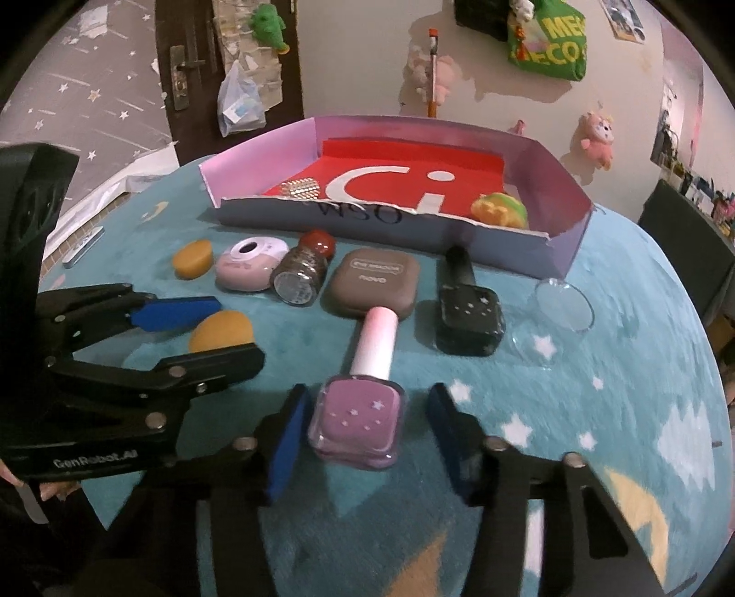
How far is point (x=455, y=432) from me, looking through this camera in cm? 8.3
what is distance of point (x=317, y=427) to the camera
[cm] 10.0
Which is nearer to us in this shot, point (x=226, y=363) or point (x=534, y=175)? point (x=226, y=363)
